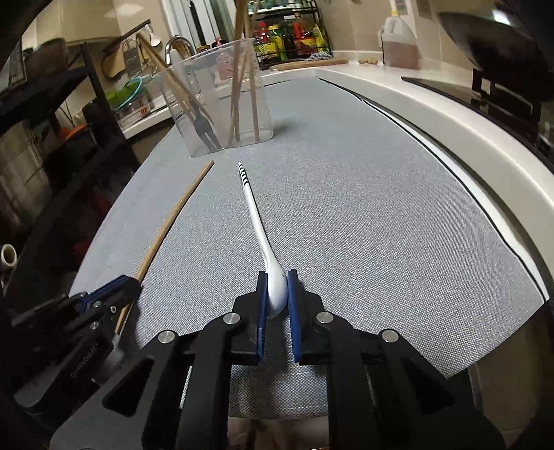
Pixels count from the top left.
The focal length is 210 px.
> How far back is the holder near x=222, y=111 relative to the point at x=452, y=232, as seen by the camera?
about 0.141 metres
> Does the point at x=268, y=155 appear deeper in the image than the spoon near x=258, y=222? Yes or no?
yes
> Report the depth value at the chopstick near x=172, y=217.
about 0.208 metres
